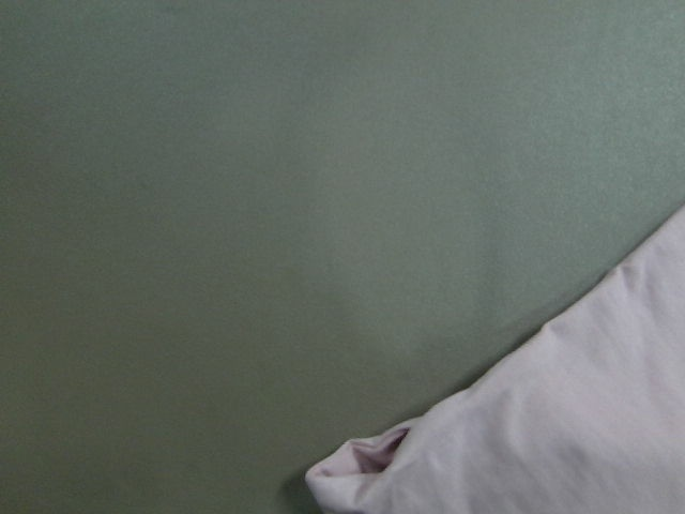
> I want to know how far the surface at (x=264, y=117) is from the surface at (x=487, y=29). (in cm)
Approximately 8.8 cm.
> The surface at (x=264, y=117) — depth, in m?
Approximately 0.178 m.
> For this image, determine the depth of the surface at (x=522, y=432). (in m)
Approximately 0.155 m.
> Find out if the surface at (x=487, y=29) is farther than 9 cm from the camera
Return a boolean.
True
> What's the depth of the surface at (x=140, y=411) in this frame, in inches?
Approximately 6.5 in.
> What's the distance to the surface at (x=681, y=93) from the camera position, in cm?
Approximately 17.9 cm.
